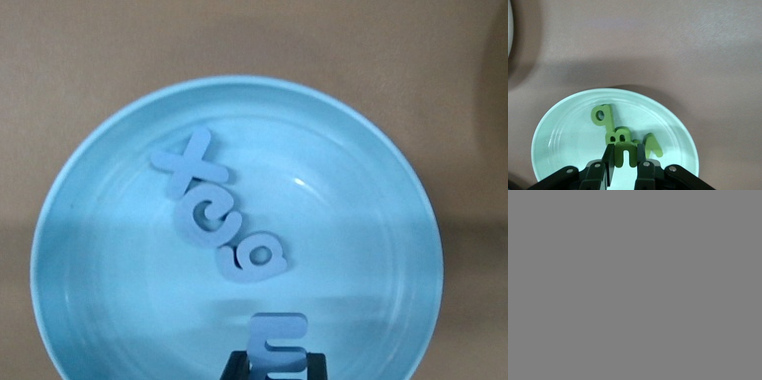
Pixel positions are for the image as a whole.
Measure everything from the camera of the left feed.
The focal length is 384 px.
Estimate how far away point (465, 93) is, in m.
0.206
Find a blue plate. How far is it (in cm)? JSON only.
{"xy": [378, 247], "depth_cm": 20.7}
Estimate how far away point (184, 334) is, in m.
0.208
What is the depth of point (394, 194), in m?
0.194
